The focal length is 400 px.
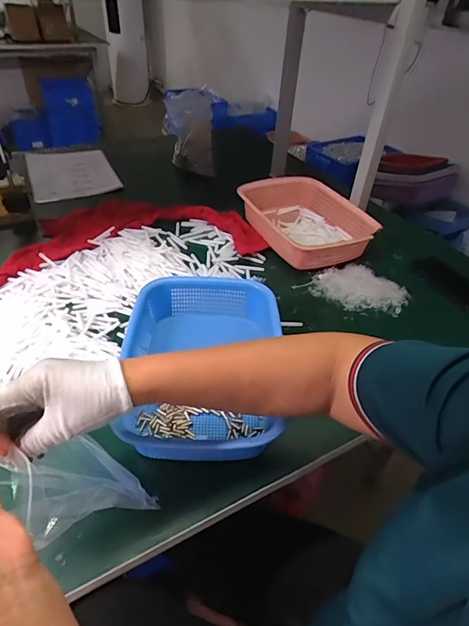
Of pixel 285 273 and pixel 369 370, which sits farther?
pixel 285 273

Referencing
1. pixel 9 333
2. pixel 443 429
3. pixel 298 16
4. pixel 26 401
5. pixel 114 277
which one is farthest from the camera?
pixel 298 16

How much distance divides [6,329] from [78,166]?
0.659 m

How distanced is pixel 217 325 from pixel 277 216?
1.305ft

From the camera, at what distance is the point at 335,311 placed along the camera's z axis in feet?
2.351

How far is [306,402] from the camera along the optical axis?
0.398 meters

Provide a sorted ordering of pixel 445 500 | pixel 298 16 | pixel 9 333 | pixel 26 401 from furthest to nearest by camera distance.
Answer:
pixel 298 16 → pixel 9 333 → pixel 26 401 → pixel 445 500

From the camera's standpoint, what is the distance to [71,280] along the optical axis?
729mm

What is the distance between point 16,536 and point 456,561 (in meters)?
0.268

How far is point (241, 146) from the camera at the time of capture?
43.31 inches

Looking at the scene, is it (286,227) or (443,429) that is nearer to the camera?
(443,429)

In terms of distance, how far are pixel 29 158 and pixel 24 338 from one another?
2.379 ft

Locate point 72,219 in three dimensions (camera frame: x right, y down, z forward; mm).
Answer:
(-340, -196, 848)

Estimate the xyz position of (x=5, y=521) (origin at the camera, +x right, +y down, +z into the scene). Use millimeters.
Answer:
(-158, 144, 278)

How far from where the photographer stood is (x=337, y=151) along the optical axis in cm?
199.5

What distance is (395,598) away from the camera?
0.242m

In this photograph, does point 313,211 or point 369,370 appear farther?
point 313,211

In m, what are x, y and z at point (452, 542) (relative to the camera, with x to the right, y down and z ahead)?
(0.126, 0.133, 0.234)

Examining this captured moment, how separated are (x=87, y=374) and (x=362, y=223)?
672 mm

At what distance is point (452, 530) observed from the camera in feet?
0.786

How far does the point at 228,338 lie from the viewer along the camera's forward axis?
2.217 ft

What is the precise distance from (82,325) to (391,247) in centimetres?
61.0

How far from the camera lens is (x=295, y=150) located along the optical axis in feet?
7.303
